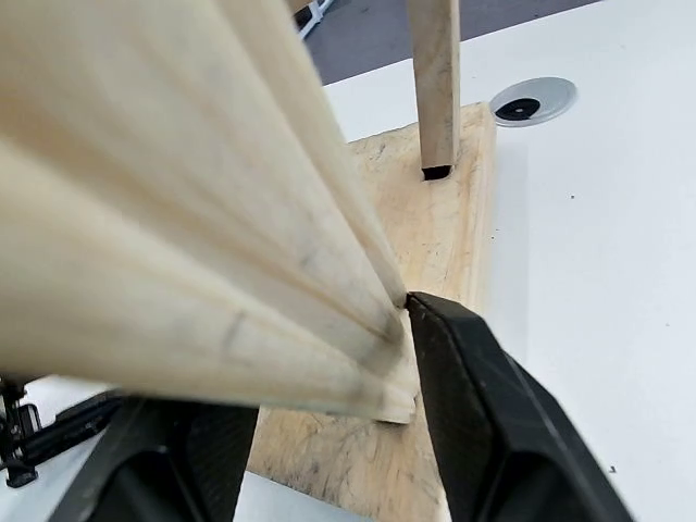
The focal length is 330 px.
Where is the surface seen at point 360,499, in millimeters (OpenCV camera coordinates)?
(5, 73, 110)

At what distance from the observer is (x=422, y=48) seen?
0.537 feet

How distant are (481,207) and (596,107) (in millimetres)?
122

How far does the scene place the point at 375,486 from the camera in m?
0.11

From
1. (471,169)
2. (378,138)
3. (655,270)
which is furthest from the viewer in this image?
(378,138)

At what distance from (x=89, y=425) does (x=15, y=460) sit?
1.55 inches

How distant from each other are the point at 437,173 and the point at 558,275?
0.295 feet

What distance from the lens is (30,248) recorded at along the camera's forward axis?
0.111ft

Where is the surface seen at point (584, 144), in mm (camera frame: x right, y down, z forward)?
(150, -86, 206)

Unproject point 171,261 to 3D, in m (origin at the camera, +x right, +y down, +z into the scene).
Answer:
(-0.025, -0.003, 0.047)

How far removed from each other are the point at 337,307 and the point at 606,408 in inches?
4.97

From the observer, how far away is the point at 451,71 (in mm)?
167

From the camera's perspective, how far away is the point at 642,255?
0.510 feet

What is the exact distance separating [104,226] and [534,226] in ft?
0.66

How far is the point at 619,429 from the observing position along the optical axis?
123 mm

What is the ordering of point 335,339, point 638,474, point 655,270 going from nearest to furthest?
point 335,339
point 638,474
point 655,270

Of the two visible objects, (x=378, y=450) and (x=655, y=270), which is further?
(x=655, y=270)

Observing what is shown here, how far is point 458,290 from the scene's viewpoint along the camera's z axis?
0.518 ft

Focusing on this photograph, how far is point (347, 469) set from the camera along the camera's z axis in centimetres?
11.6

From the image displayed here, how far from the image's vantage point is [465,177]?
0.644 ft

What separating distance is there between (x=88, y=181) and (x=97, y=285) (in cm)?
1.2

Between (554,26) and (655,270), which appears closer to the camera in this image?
(655,270)

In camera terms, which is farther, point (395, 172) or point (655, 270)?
point (395, 172)
